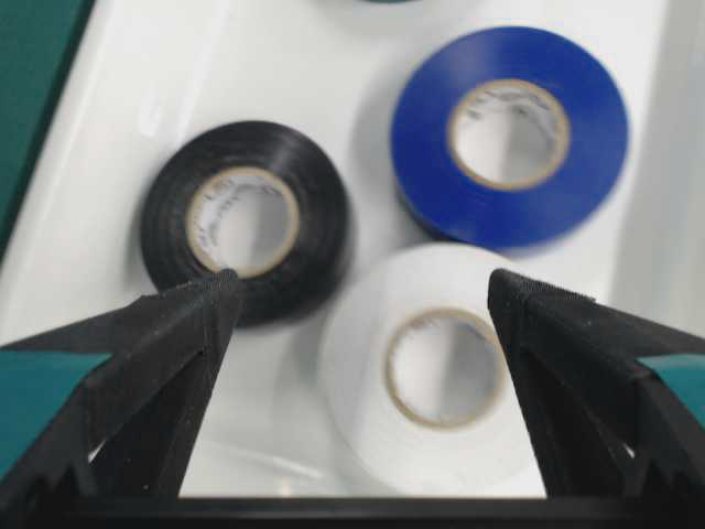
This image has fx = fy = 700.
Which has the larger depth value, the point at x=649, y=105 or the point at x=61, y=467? the point at x=649, y=105
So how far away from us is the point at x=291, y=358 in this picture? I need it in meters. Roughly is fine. 0.23 metres
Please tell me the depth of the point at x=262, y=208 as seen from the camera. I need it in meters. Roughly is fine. 0.24 metres
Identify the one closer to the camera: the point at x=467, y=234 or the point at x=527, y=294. the point at x=527, y=294
